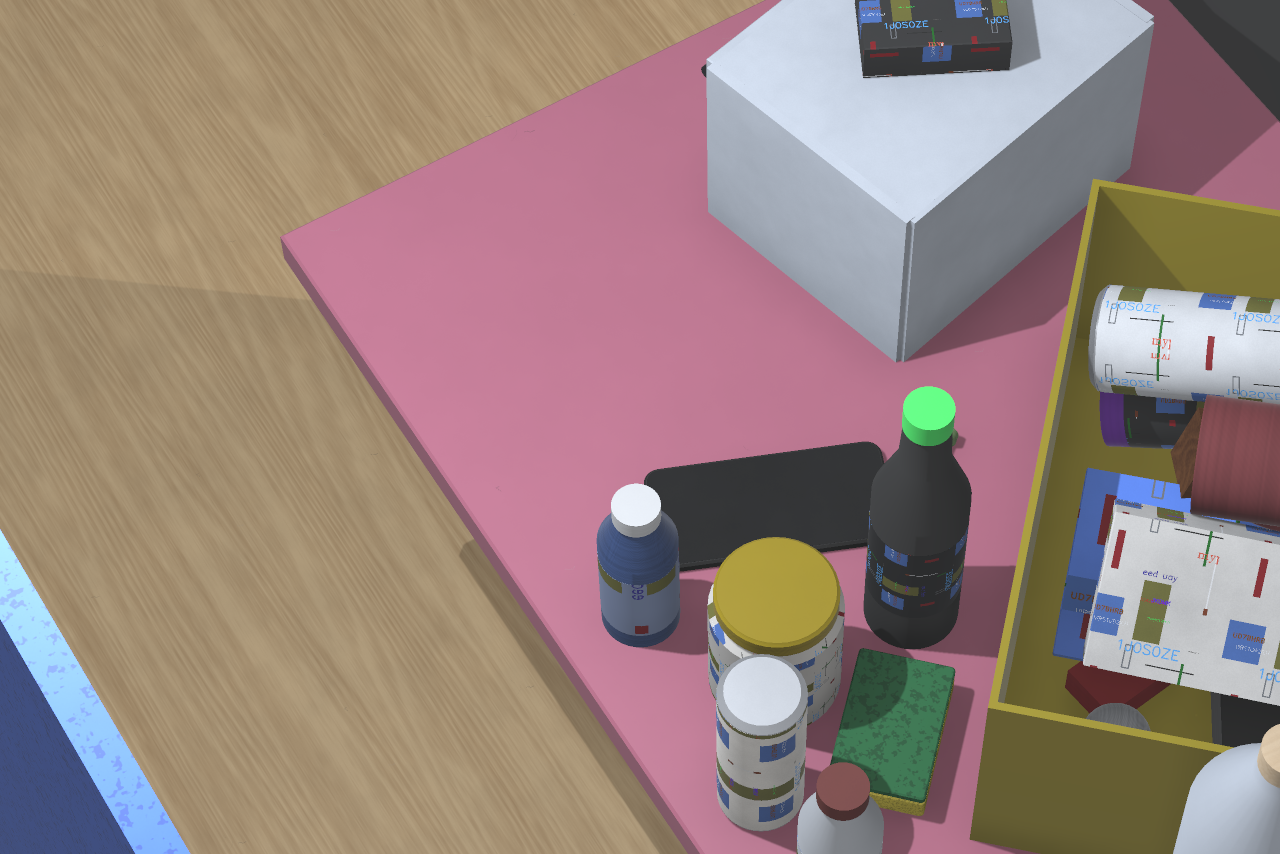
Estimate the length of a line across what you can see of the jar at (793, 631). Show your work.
Real size ≈ 8.1 cm
Opposite edges: (708, 626), (843, 634)
Apparent size = sqrt((843 - 708)^2 + (634 - 626)^2) = 135 px
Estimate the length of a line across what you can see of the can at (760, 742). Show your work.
Real size ≈ 5.2 cm
Opposite edges: (716, 742), (805, 742)
Apparent size = 805 - 716 = 89 px
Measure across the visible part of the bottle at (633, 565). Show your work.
Real size ≈ 4.9 cm
Opposite edges: (598, 566), (678, 564)
Apparent size = sqrt((678 - 598)^2 + (566 - 564)^2) = 80 px
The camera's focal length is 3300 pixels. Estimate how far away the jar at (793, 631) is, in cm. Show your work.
Depth = focal length * real size / apparent size = 3300 * 8.1 / 135 = 198.0 cm
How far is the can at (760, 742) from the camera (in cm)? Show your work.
Depth = focal length * real size / apparent size = 3300 * 5.2 / 89 = 192.8 cm
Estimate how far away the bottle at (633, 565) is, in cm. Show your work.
Depth = focal length * real size / apparent size = 3300 * 4.9 / 80 = 202.1 cm
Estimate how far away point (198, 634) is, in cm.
296.1
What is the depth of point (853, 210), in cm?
209.8
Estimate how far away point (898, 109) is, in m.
2.106
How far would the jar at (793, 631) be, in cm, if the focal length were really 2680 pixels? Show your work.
Depth = focal length * real size / apparent size = 2680 * 8.1 / 135 = 160.8 cm
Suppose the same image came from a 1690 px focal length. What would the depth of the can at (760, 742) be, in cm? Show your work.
Depth = focal length * real size / apparent size = 1690 * 5.2 / 89 = 98.7 cm
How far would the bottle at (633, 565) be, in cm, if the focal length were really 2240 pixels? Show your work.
Depth = focal length * real size / apparent size = 2240 * 4.9 / 80 = 137.2 cm
